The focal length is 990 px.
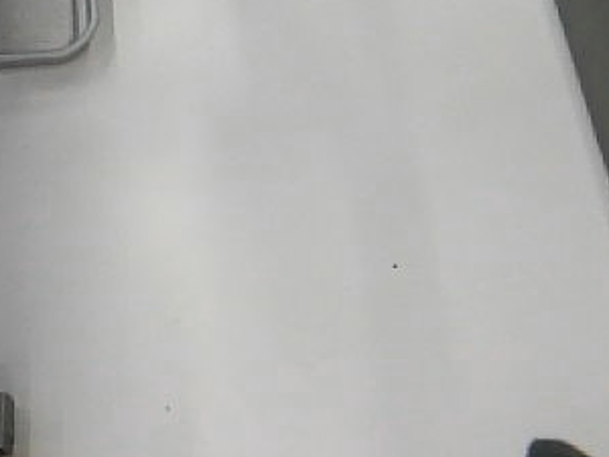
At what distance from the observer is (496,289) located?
346mm

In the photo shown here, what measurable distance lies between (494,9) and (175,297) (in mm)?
174

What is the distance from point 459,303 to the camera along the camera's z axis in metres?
0.34

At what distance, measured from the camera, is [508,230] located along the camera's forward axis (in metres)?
0.36

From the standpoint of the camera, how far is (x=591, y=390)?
0.33 metres

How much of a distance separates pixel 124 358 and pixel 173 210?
0.193ft

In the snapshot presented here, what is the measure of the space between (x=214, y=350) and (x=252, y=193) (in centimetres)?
6.2

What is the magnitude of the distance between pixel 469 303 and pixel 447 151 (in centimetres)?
6.1

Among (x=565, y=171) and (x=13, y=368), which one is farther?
(x=565, y=171)

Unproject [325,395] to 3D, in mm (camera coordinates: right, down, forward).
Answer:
(7, 55, 326)

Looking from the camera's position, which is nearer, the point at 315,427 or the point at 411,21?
the point at 315,427

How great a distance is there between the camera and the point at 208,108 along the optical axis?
14.89 inches

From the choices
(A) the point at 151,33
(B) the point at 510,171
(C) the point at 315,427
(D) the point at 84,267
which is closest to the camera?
(C) the point at 315,427

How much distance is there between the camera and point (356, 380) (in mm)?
329

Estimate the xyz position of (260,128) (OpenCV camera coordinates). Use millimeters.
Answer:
(-16, -37, 375)

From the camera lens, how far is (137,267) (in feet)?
1.13

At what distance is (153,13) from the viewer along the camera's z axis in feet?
1.31

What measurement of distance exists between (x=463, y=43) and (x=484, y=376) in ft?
0.45

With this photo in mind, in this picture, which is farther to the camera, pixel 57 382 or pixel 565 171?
pixel 565 171

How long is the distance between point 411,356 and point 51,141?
0.507 ft

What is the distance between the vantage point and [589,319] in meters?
0.34

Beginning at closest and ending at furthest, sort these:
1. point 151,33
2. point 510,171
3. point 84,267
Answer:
point 84,267 → point 510,171 → point 151,33

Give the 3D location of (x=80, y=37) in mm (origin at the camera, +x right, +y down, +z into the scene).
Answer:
(-86, -73, 384)
